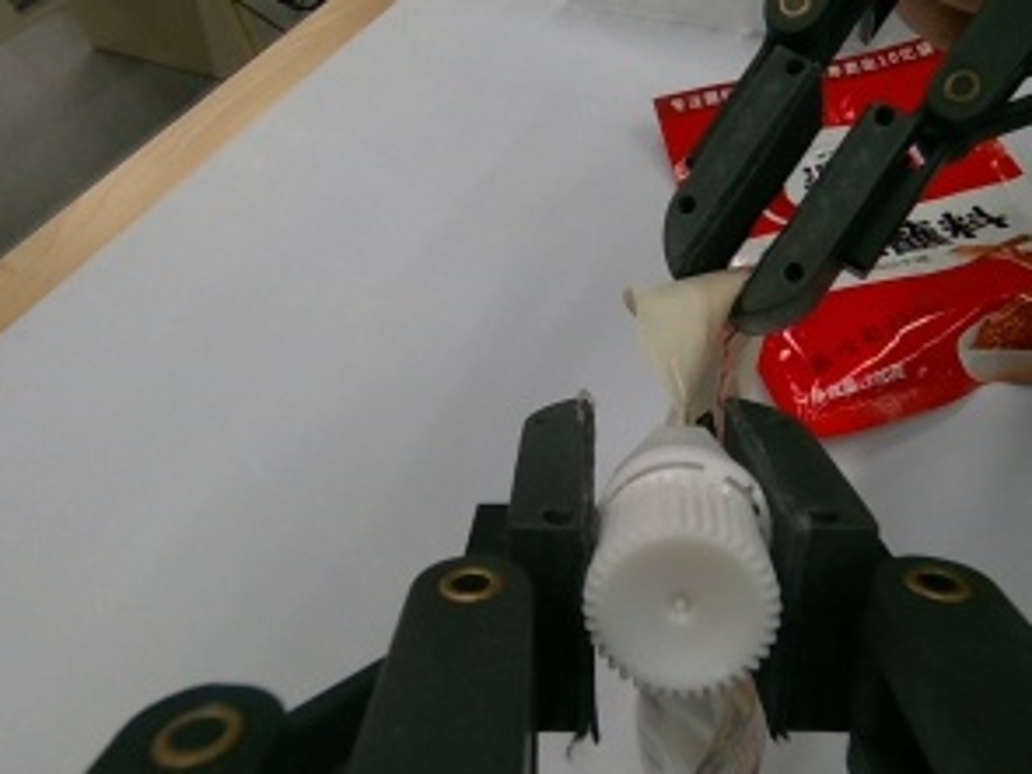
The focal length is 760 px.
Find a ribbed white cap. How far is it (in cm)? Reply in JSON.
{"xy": [683, 607], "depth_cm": 7.8}
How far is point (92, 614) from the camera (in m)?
0.286
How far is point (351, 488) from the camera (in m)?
0.305
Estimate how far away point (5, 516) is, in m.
0.317
